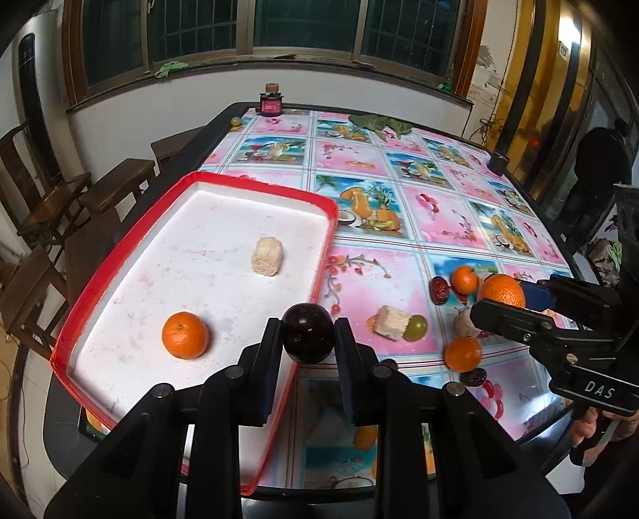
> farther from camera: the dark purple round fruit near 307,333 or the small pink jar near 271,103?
The small pink jar is further.
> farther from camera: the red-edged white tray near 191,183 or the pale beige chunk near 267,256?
The red-edged white tray is further.
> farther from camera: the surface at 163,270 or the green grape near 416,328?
The surface at 163,270 is further.
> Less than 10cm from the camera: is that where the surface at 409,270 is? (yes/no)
No
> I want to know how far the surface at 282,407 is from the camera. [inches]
Approximately 5.7in.
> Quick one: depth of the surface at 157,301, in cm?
Close to 20.1cm.
